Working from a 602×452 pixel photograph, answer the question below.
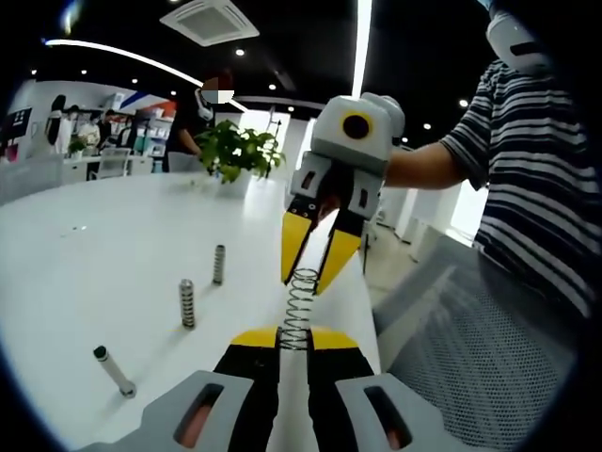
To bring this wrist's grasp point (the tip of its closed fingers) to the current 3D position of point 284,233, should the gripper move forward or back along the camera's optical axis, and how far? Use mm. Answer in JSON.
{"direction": "forward", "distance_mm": 20}

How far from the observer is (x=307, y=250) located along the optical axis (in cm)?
45.0

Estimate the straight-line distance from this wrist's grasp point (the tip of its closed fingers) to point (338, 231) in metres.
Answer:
0.07

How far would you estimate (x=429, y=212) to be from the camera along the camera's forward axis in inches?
153.53

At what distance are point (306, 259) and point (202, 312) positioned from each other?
24.6 cm

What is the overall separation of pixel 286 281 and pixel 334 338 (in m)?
0.05

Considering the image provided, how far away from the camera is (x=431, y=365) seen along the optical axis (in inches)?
6.17

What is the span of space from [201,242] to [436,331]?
419 mm

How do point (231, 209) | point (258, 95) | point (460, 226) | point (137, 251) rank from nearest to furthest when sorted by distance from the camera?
1. point (137, 251)
2. point (231, 209)
3. point (460, 226)
4. point (258, 95)

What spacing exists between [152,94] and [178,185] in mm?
4835

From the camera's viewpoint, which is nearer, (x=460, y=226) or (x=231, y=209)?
(x=231, y=209)

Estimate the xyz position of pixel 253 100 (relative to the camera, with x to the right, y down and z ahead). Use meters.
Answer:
(-1.165, -3.491, 4.323)

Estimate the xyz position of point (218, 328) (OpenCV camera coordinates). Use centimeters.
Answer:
(-8.5, 10.2, 18.5)

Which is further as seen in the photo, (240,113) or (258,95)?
(240,113)

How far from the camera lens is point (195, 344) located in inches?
6.06

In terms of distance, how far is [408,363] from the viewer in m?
0.18

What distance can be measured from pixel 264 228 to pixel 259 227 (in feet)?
0.05

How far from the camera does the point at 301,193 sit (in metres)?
0.16

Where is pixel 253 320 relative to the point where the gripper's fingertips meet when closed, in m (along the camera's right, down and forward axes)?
(-0.055, 0.044, 0.097)

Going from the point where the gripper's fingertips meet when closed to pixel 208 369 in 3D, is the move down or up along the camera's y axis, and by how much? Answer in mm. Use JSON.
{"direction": "down", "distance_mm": 62}

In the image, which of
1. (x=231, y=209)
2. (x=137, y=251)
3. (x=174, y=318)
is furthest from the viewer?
(x=231, y=209)

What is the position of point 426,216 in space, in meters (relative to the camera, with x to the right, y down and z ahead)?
(3.025, -0.395, 3.971)

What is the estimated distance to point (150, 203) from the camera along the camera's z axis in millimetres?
481

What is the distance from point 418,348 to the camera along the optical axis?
0.19 m

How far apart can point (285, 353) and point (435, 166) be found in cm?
37.3

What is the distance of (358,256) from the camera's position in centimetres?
49.6

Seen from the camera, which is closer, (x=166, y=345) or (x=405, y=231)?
(x=166, y=345)
